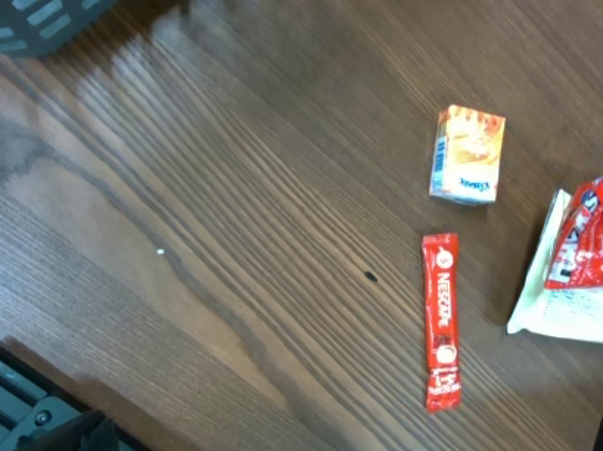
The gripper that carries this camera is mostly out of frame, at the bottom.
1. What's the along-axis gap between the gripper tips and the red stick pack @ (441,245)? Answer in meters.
Roughly 0.308 meters ahead of the tips.
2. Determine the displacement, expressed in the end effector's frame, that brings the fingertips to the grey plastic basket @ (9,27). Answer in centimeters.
Move the gripper 19.2 centimeters to the left, 7.6 centimeters up and 22.4 centimeters forward.
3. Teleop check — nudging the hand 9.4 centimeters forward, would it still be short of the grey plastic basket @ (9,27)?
yes
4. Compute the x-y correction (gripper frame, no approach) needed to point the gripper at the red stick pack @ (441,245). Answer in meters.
The sideways and vertical offset from the gripper's axis to the red stick pack @ (441,245) is 0.074 meters to the right and 0.093 meters down.
